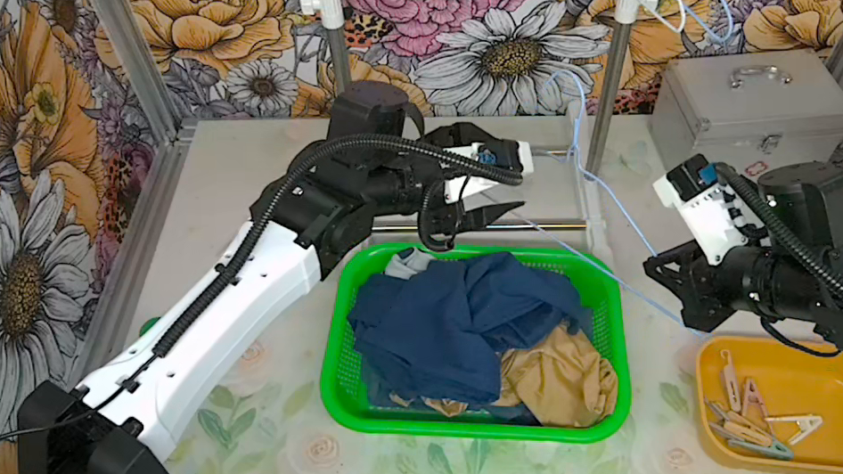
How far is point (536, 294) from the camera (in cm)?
83.9
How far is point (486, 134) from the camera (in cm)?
70.2
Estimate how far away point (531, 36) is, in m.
1.14
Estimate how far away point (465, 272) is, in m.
0.87
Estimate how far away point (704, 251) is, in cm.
59.6
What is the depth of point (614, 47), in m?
0.88
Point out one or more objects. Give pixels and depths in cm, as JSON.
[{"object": "metal clothes rack", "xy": [637, 3], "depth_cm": 81.6}]
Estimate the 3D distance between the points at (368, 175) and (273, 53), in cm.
66.4
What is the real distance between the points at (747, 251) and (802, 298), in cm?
6.9
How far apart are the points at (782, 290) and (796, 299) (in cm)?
1.2
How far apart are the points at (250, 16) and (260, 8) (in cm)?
2.7
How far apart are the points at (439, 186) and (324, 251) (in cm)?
14.6
